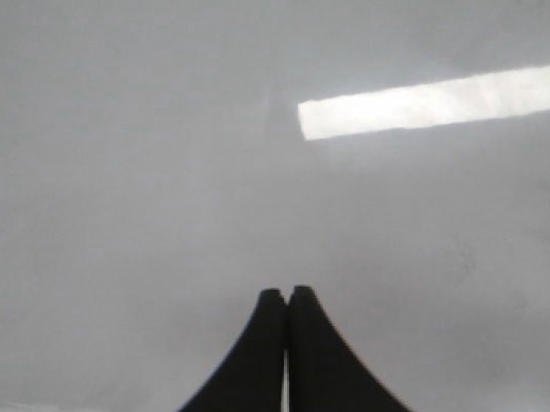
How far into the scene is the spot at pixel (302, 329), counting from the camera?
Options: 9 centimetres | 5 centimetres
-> 9 centimetres
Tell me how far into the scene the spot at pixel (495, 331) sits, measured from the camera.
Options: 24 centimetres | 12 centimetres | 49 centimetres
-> 24 centimetres
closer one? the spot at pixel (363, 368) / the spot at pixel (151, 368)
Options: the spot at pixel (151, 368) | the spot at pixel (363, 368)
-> the spot at pixel (363, 368)
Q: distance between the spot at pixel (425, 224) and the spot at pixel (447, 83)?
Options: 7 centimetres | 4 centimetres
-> 7 centimetres
